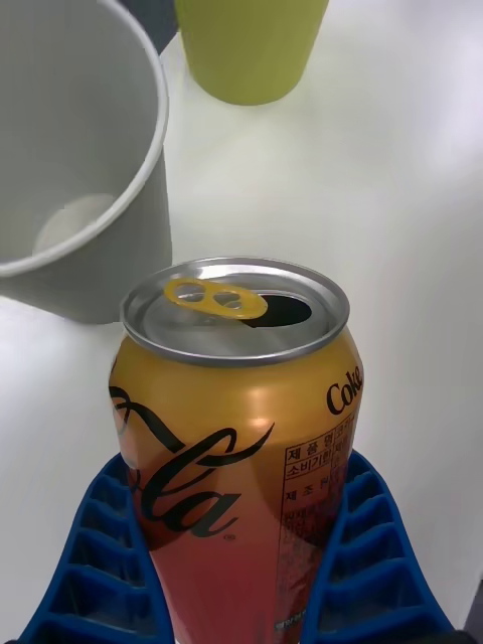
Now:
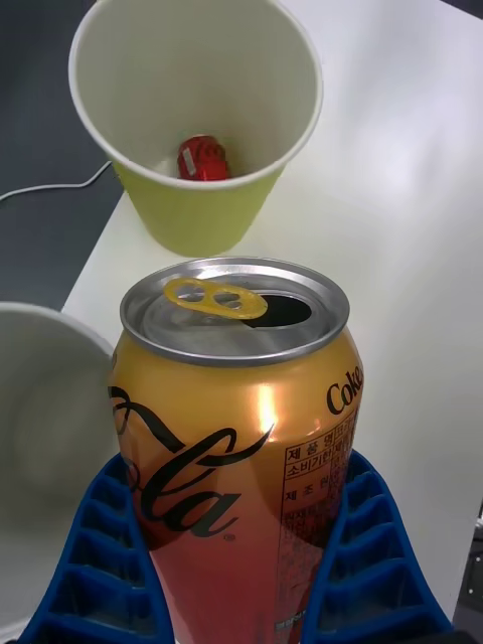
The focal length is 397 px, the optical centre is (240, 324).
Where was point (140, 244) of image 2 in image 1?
[186, 88]
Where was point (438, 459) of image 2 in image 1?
out of view
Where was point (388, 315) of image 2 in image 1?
[453, 185]
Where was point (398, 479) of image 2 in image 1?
[452, 360]
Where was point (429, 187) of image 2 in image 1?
out of view
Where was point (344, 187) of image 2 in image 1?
[413, 54]
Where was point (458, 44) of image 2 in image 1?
out of view
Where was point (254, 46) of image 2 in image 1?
out of view
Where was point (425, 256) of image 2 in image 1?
out of view
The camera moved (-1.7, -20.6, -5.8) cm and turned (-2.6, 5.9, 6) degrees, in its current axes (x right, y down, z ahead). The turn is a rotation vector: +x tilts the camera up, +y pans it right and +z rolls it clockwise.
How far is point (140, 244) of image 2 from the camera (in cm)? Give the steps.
Same point in image 1: (186, 88)
Lens distortion: small
With the camera's turn undone = (186, 88) rotated by (2.6, -5.9, -6) degrees = (115, 67)
Disparity in y = 67 - 244 = -177 px
Pixels from centre = 67 - 324 = -257 px
Depth = (focal length · move down - pixels from centre · move ahead) / disparity = (397 · (-20.6) - (-257) · (-5.8)) / (-177) = (-8178.2 - 1490.6) / (-177) = -9668.8 / (-177) = 54.6 cm
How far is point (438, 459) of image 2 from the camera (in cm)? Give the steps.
Same point in image 1: out of view, so can't triangulate
Estimated depth ≈ 52.4 cm
